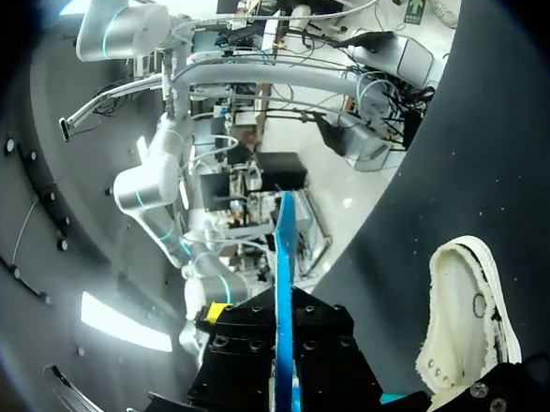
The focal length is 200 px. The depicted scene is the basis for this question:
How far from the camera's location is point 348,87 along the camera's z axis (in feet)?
2.631

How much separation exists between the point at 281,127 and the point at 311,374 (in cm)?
317.7

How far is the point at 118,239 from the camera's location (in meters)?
2.538

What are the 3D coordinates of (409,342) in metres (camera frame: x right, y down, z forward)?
(0.223, 0.223, 0.212)

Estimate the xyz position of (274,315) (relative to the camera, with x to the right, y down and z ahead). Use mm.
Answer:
(-1, 50, 81)

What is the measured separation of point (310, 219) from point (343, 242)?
18.59 inches

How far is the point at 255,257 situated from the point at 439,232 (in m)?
3.807

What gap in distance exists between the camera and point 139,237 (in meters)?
3.260

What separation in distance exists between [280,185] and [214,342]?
2.231m

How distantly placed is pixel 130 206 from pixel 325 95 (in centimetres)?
182.0

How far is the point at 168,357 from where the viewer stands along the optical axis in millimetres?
3008

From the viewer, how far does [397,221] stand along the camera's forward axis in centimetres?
26.4

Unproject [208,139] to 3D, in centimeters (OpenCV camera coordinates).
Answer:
(-168.9, -168.9, 464.7)

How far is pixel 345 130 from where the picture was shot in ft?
3.261

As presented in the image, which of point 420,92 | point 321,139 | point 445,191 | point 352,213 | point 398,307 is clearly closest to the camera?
point 445,191

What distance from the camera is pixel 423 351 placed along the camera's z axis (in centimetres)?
11.2

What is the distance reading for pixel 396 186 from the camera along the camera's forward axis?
26.2 centimetres

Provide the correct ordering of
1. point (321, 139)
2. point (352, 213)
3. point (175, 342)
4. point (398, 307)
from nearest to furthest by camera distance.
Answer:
point (398, 307) → point (352, 213) → point (321, 139) → point (175, 342)

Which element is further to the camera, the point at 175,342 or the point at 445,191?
the point at 175,342

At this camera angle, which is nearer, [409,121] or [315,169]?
[409,121]

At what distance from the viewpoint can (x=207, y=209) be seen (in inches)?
93.08

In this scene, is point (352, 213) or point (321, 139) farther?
point (321, 139)

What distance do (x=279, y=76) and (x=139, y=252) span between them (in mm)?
3922
